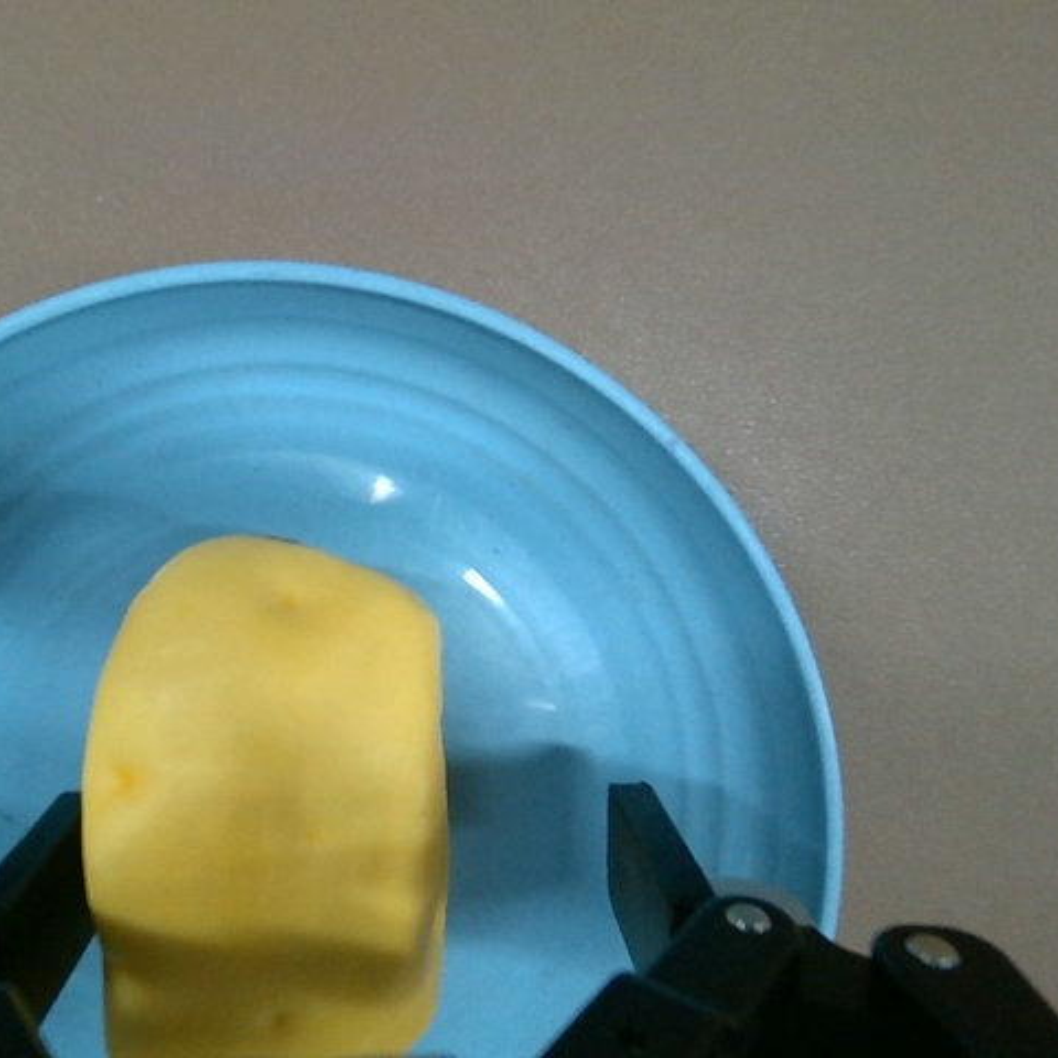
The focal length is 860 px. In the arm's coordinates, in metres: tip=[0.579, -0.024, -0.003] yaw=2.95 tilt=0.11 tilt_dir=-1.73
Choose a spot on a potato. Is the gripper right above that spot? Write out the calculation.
Potato: pixel (270, 774)
Spot straight below the gripper: (361, 843)
Error right in the image ≈ -0.009 m
Error up in the image ≈ 0.028 m
Image right, in the arm's axes = (cos(yaw), sin(yaw)) = (cos(2.95), sin(2.95)) = (-0.982, 0.190)
Image up, in the arm's axes = (-sin(yaw), cos(yaw)) = (-0.190, -0.982)
Move = error right · image right + error up · image up = -0.009 · (-0.982, 0.190) + 0.028 · (-0.190, -0.982) = (0.004, -0.029) m
Target = tip + move = (0.579, -0.024) + (0.004, -0.029) = (0.583, -0.053) m
Length of the move = √(0.004² + (-0.029)²) = 0.029 m
Lined up (within 0.02 m)? 0.029 ≥ 0.02, so no
